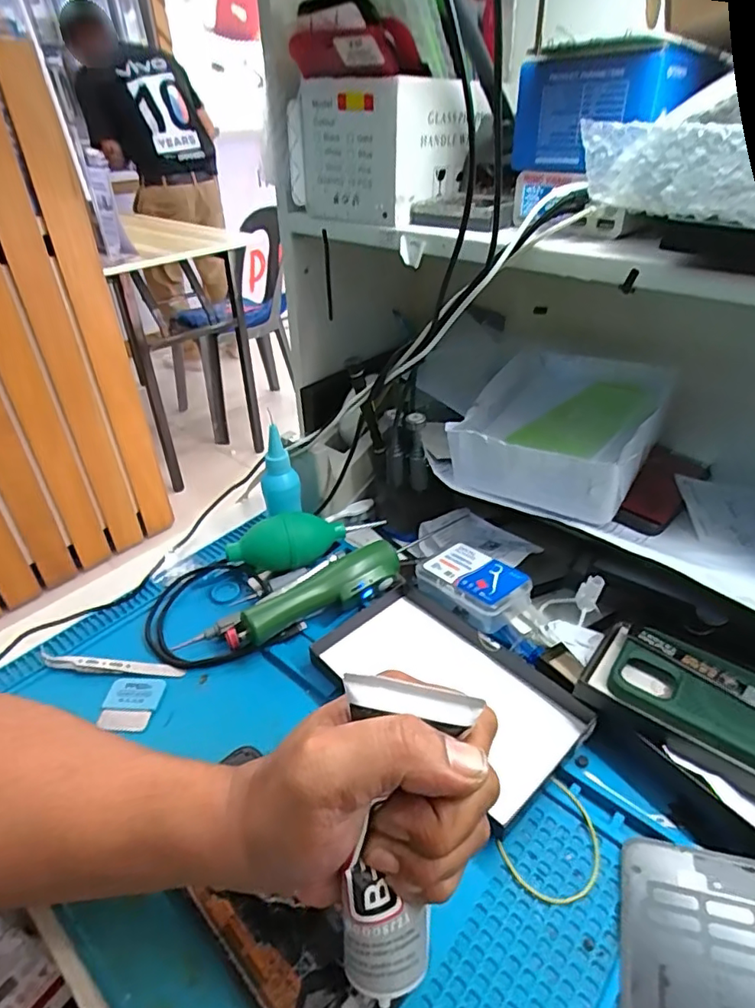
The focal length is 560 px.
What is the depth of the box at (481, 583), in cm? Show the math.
Edge pixels: (434, 556), (517, 616)
Real span across the view: about 8.3 cm
Span in the image = sqrt((517 - 434)^2 + (616 - 556)^2) = 102 px
Distance = focal length * real span / span in the image = 560 * 8.3 / 102 = 45.6 cm
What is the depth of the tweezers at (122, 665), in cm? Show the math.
Edge pixels: (41, 660), (185, 673)
Real span across the view: about 10.9 cm
Span in the image = sqrt((185 - 41)^2 + (673 - 660)^2) = 145 px
Distance = focal length * real span / span in the image = 560 * 10.9 / 145 = 42.1 cm
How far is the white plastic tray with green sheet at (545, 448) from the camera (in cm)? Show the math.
Edge pixels: (446, 425), (636, 476)
Real span across the view: about 17.1 cm
Span in the image = sqrt((636 - 446)^2 + (476 - 425)^2) = 197 px
Distance = focal length * real span / span in the image = 560 * 17.1 / 197 = 48.6 cm
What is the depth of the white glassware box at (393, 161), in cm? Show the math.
Edge pixels: (302, 150), (468, 150)
Real span across the view: about 13.2 cm
Span in the image = 468 - 302 = 166 px
Distance = focal length * real span / span in the image = 560 * 13.2 / 166 = 44.5 cm
